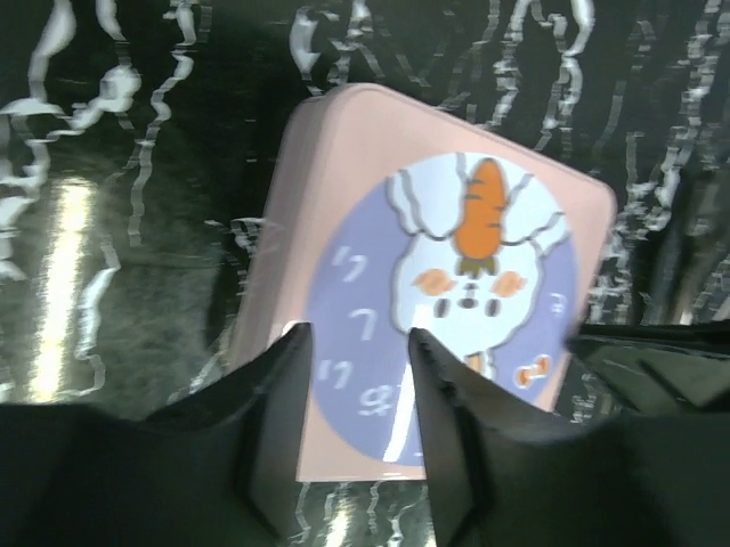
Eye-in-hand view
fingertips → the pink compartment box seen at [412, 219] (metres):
0.072
